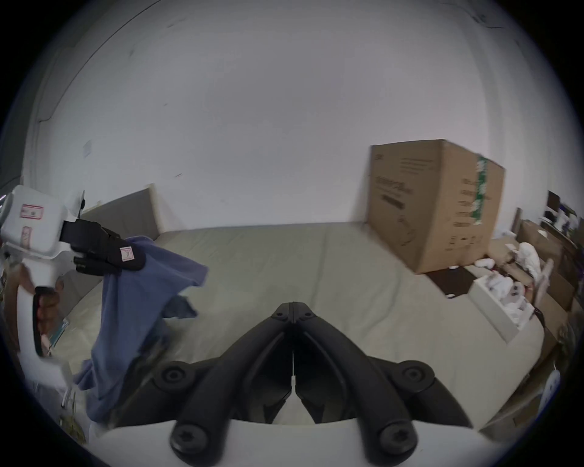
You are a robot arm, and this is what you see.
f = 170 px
### Between the spot at (382, 201) and the spot at (199, 190), how much farther out is the latter? In millimetres, please. Digits only.
177

### What distance is the spot at (267, 121) from the camera at? In millimetres, please. Digits only.
858

### Estimate the camera's range to the spot at (296, 145). In millimetres, please. Digits only.
918

### What is the true 3D distance from the spot at (267, 121) to the spot at (382, 201)? In millimetres, please. Digits only.
791

### Tell me the distance between the spot at (356, 301) and the spot at (233, 253). In millimetres, please. Digits only.
561

### From this vantage point, how far off is the spot at (233, 253)? In millimetres, please. Digits only.
765

### Please report the distance between the lens and the spot at (356, 301). In millimetres, please. Digits only.
465

### Estimate the distance that separates the spot at (199, 190) and the spot at (210, 302). In millimetres, please. Digits only.
823

